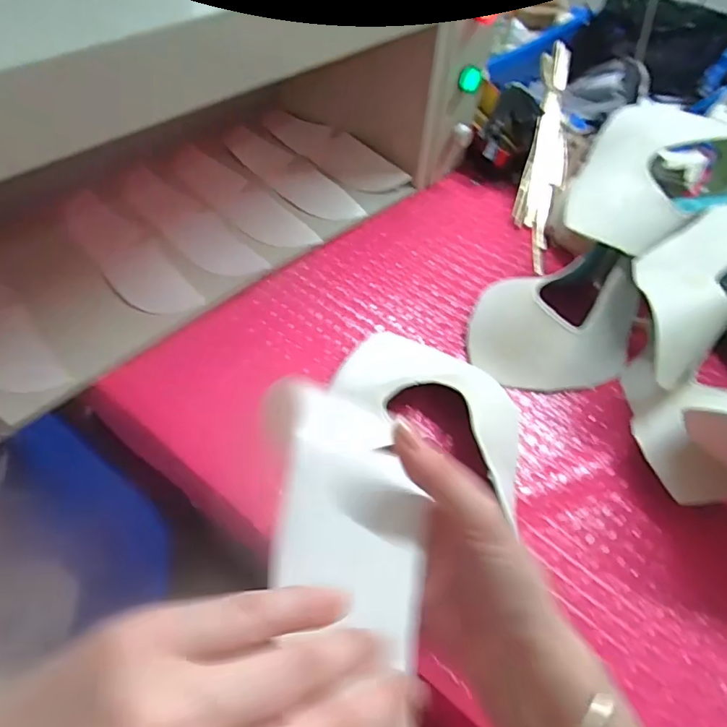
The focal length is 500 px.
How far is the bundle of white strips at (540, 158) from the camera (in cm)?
68.8
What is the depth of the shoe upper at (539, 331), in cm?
52.5
